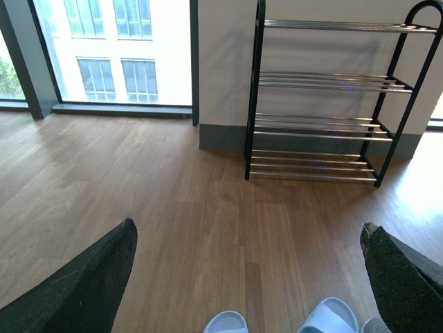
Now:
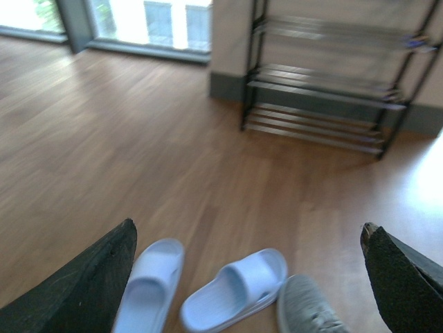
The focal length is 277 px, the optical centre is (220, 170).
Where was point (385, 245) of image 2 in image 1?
on the gripper
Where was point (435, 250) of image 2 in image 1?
hidden
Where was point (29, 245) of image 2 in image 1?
out of view
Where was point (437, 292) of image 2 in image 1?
on the gripper
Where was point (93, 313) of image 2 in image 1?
on the gripper
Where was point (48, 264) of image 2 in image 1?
out of view
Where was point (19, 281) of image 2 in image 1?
out of view
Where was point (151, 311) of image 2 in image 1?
out of view
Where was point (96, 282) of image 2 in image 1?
on the gripper
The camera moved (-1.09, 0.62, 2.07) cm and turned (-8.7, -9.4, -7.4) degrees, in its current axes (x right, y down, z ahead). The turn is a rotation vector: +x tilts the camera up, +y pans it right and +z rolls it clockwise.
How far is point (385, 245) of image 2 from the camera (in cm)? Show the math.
Match in image 1: it moves with the camera, so can't triangulate
Depth by eye ≈ 8.5 cm
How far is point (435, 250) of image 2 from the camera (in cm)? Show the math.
Match in image 1: hidden, so can't triangulate
Depth by eye ≈ 64.2 cm
